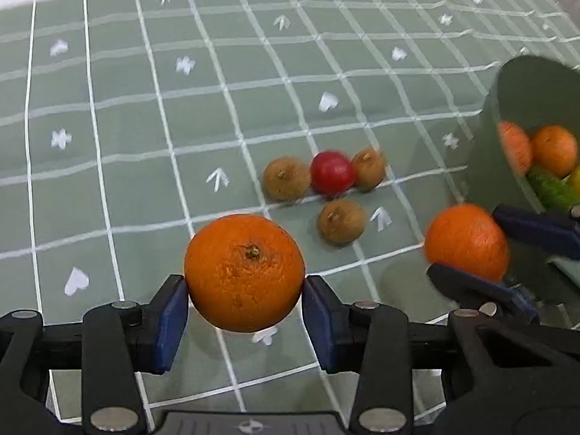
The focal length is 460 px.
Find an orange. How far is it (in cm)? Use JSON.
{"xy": [243, 273], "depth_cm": 14.0}
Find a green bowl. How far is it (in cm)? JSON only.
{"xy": [554, 100], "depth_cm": 31.2}
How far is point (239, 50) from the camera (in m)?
0.352
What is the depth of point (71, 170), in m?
0.271
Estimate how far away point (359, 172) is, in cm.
28.5
